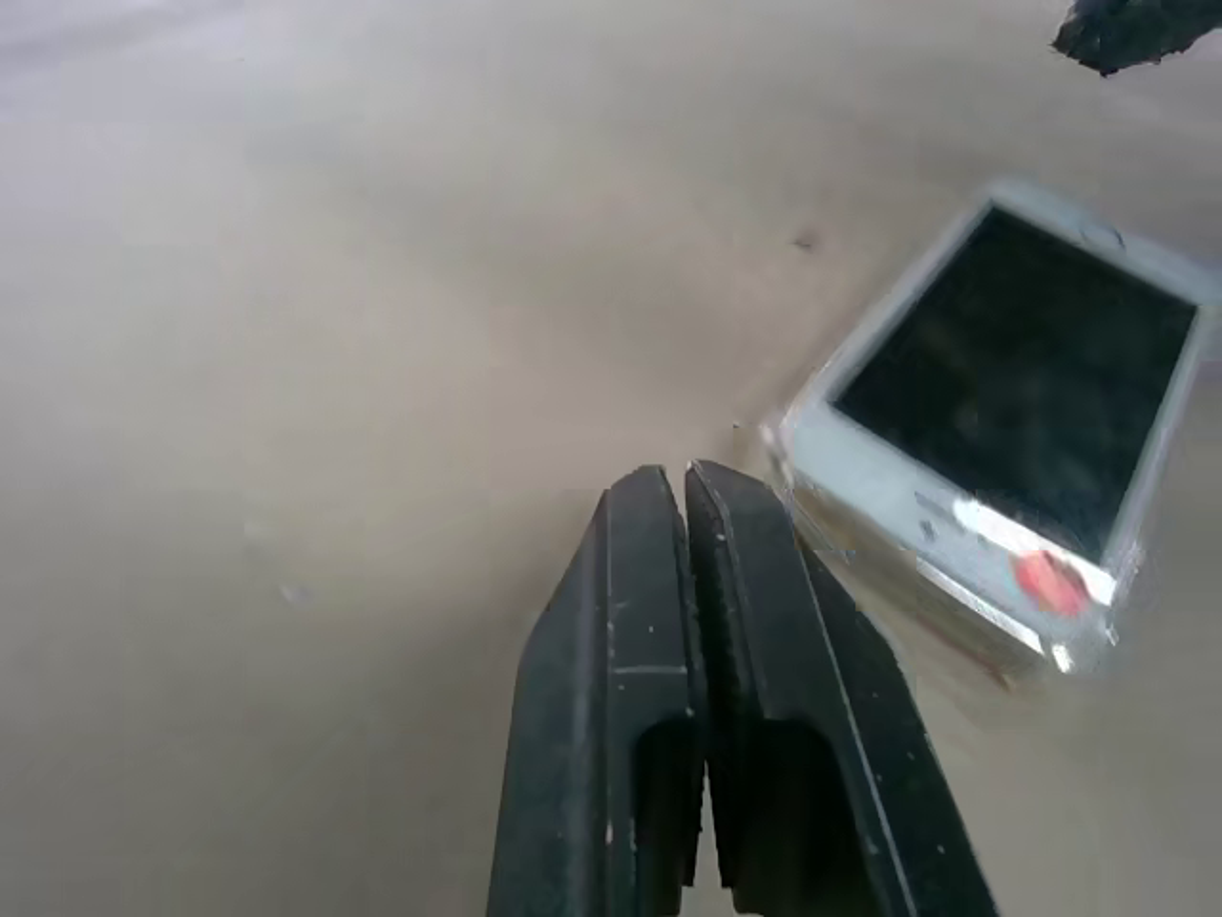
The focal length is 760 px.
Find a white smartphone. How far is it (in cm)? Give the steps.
Position in the image: (982, 434)
Opposite edges: (852, 336), (1155, 482)
Span in pixels = sqrt((1155 - 852)^2 + (482 - 336)^2) = 336 px
Actual span: about 5.7 cm
Distance from the camera = focal length * actual span / span in pixels = 760 * 5.7 / 336 = 12.9 cm
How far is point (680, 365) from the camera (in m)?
0.135
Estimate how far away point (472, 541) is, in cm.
10.5
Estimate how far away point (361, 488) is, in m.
0.109
